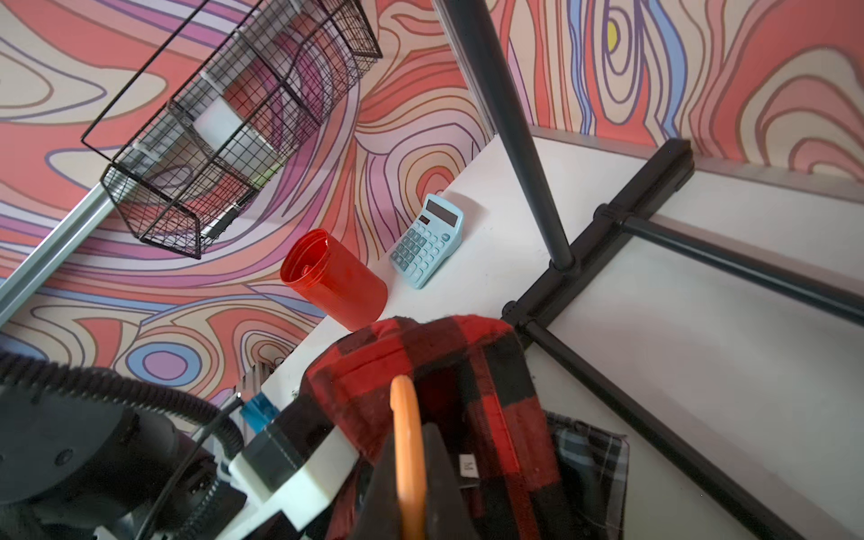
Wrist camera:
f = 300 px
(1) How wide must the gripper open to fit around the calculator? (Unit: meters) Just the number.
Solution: 0.144
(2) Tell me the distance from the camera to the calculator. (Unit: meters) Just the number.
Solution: 0.530
